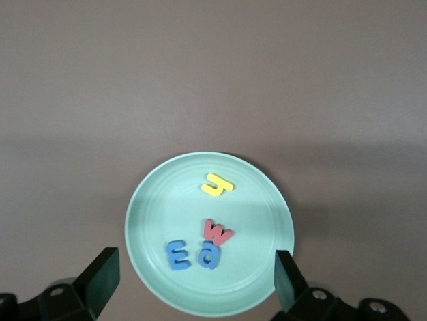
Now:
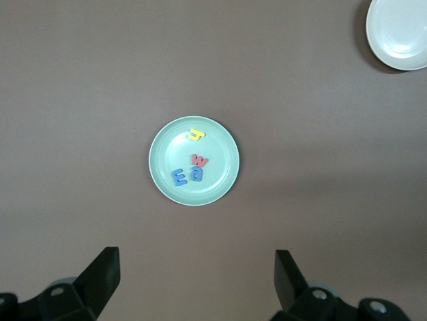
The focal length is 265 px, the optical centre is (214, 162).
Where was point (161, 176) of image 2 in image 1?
[146, 248]
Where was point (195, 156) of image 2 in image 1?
[211, 222]
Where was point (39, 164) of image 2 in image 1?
out of view
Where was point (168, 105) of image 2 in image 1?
[174, 124]
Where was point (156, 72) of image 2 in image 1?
[161, 63]
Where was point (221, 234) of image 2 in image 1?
out of view
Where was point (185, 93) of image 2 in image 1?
[209, 106]
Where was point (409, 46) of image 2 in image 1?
out of view
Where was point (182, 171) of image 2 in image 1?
[184, 244]
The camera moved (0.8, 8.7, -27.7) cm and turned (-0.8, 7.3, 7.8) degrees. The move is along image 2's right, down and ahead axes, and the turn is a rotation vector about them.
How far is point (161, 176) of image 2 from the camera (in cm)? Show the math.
In image 1: (146, 248)
Lens distortion: small
With the camera's turn undone = (146, 248) rotated by (0.8, -7.3, -7.8) degrees = (122, 258)
Shift in y = 258 - 176 = 82 px
Pixels from centre = 258 - 162 = 96 px
Depth = (focal length · move down - pixels from centre · move ahead) / shift = (265 · 8.7 - 96 · (-27.7)) / 82 = (2305.5 - (-2659.2)) / 82 = 4964.7 / 82 = 60.5 cm
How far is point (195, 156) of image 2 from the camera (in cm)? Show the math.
In image 1: (211, 222)
Lens distortion: small
With the camera's turn undone = (211, 222) rotated by (0.8, -7.3, -7.8) degrees = (185, 221)
Shift in y = 221 - 156 = 65 px
Pixels from centre = 221 - 162 = 59 px
Depth = (focal length · move down - pixels from centre · move ahead) / shift = (265 · 8.7 - 59 · (-27.7)) / 65 = (2305.5 - (-1634.3)) / 65 = 3939.8 / 65 = 60.6 cm
